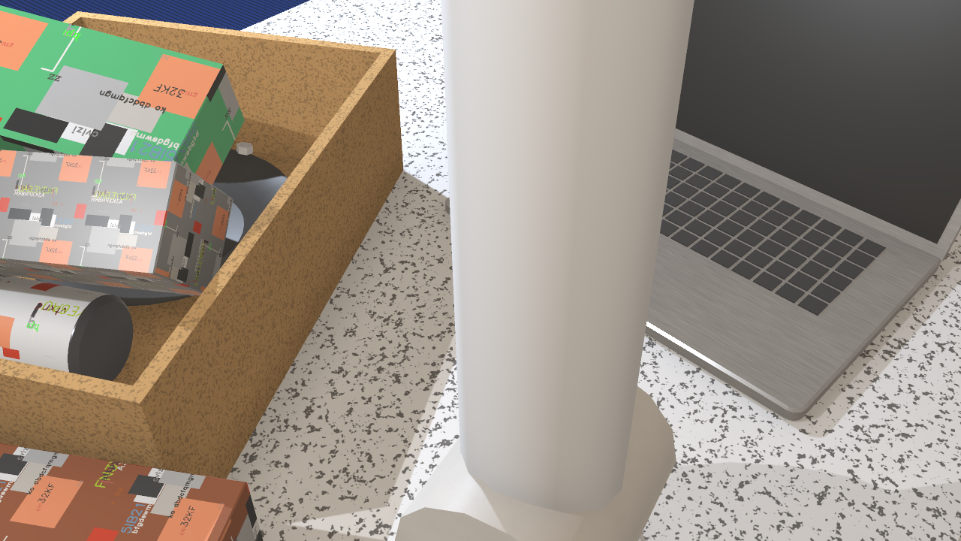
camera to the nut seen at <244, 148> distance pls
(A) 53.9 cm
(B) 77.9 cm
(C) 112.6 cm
(B)
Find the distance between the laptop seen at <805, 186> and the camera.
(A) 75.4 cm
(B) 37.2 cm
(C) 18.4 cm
(A)
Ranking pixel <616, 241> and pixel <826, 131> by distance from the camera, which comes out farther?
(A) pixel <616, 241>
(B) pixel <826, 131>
(B)
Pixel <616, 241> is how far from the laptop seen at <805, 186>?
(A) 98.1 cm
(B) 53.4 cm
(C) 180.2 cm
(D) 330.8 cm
(B)
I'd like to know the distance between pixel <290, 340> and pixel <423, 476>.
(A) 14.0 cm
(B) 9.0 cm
(A)
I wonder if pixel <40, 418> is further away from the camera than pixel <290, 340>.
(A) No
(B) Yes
(A)
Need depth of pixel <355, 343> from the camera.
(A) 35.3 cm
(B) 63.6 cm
(B)
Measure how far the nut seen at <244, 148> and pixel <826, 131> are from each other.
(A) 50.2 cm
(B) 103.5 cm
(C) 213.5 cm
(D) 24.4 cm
(A)
